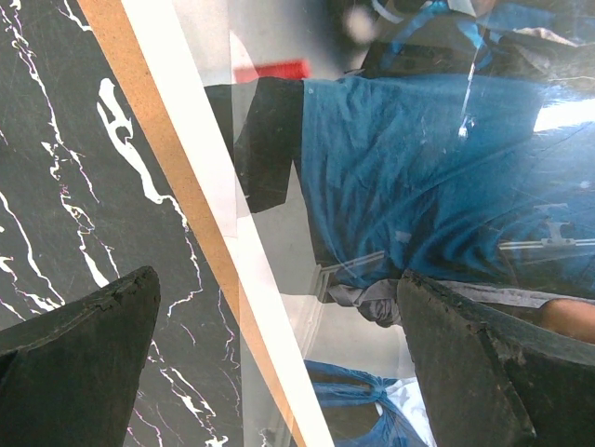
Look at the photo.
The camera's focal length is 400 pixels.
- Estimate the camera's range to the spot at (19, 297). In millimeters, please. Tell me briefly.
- From the lens, the spot at (19, 297) is about 238 millimeters away.
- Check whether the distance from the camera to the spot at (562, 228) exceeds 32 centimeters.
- no
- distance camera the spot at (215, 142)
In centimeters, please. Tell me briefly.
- The spot at (215, 142) is at a depth of 14.3 centimeters.
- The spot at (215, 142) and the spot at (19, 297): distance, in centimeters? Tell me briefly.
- As the crow flies, the spot at (215, 142) to the spot at (19, 297) is 18.5 centimeters.
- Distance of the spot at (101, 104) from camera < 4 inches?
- no
